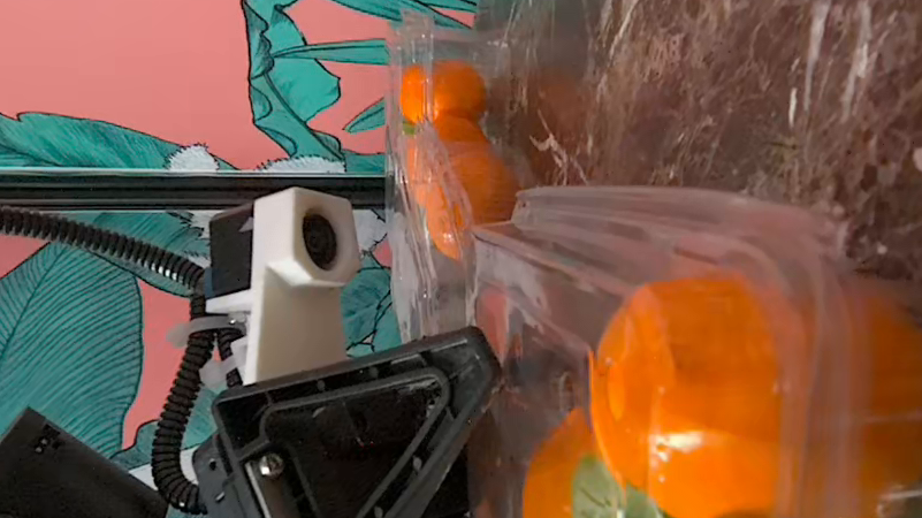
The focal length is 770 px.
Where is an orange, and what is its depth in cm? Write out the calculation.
Location: (440, 88)
Edges: (400, 92), (485, 89)
Span in pixels = sqrt((485 - 400)^2 + (92 - 89)^2) = 85 px
Real span ≈ 5.9 cm
Distance from the camera = focal length * real span / span in pixels = 770 * 5.9 / 85 = 53.4 cm
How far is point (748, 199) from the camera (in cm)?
21.2
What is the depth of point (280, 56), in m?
0.719
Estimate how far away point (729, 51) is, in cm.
23.0
